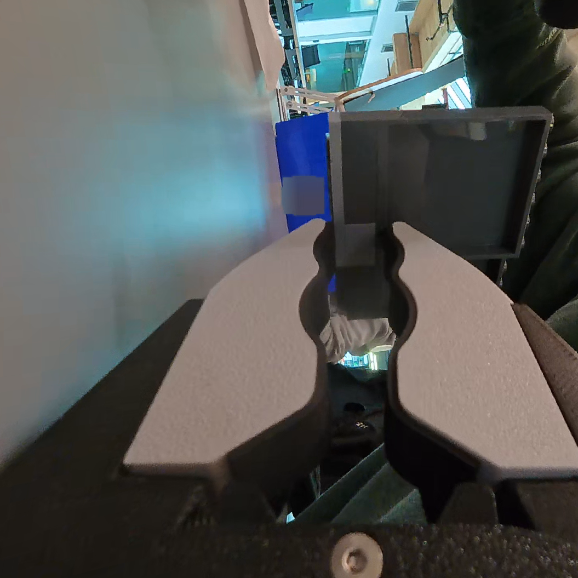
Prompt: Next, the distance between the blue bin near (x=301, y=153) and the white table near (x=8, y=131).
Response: approx 678 millimeters

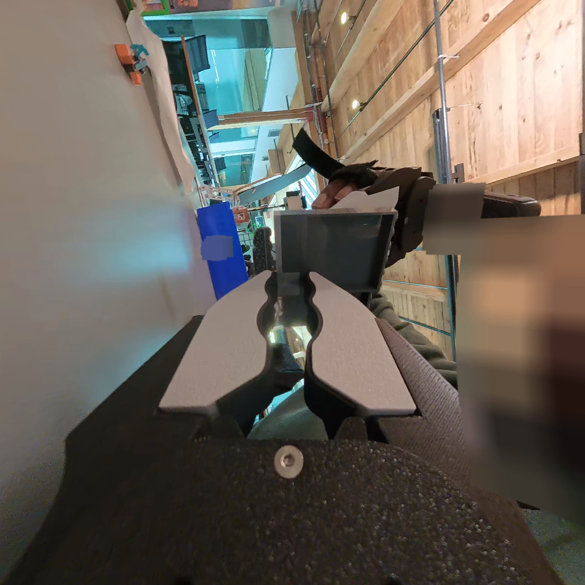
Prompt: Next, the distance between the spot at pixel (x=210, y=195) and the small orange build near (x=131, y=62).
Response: approx 964 millimeters

